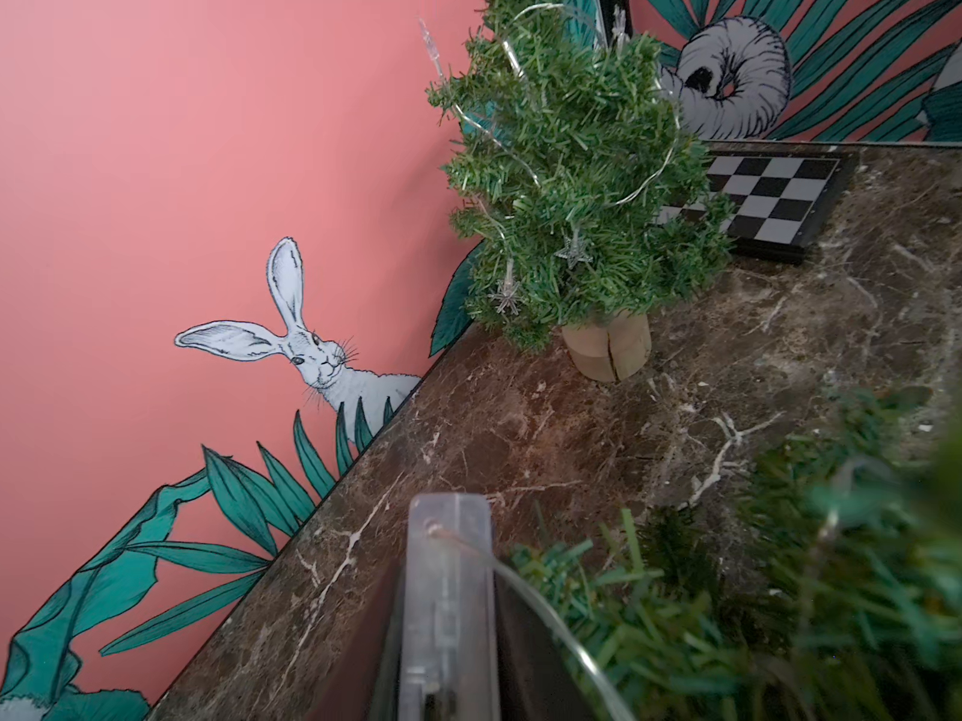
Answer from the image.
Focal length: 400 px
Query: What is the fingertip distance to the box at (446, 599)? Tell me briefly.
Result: Something like 0.019 metres.
